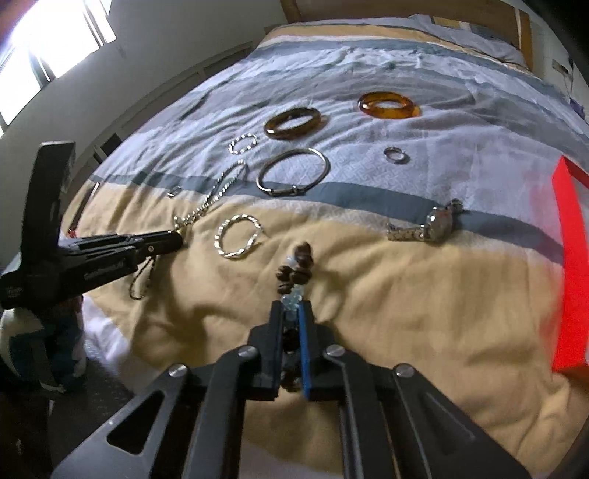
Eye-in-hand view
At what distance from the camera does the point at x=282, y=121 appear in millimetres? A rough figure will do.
272 mm.
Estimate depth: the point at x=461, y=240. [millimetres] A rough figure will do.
123 mm.
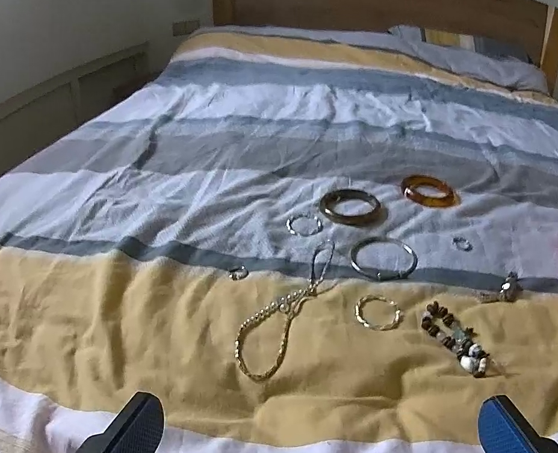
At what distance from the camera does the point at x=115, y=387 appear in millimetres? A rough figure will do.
260 mm.
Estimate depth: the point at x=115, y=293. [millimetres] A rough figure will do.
341 mm.
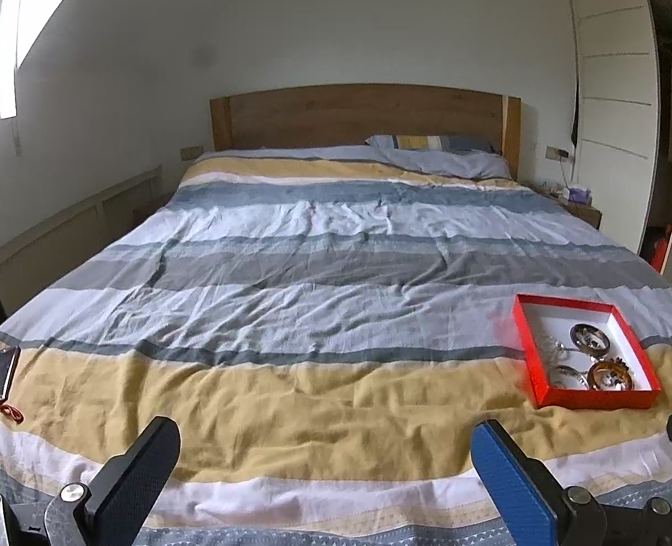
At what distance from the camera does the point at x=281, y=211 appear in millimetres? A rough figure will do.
1065 mm.
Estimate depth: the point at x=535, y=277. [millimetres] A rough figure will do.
620 mm.
